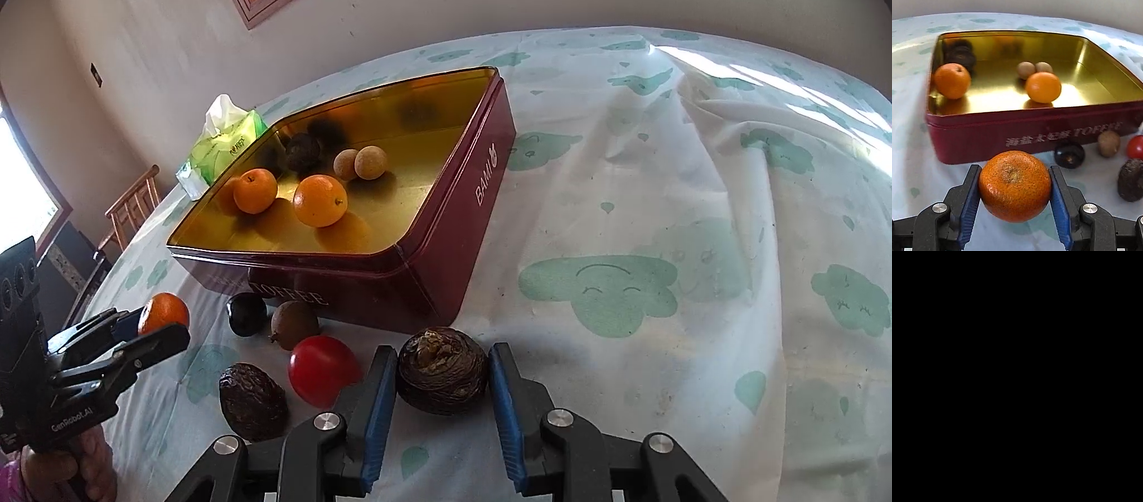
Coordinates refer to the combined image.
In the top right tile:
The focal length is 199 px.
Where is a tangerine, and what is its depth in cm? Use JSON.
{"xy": [1014, 186], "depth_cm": 9.4}
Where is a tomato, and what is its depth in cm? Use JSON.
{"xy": [1139, 147], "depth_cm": 16.2}
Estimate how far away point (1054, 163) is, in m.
0.169
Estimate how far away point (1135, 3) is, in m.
0.662
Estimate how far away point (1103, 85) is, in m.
0.279
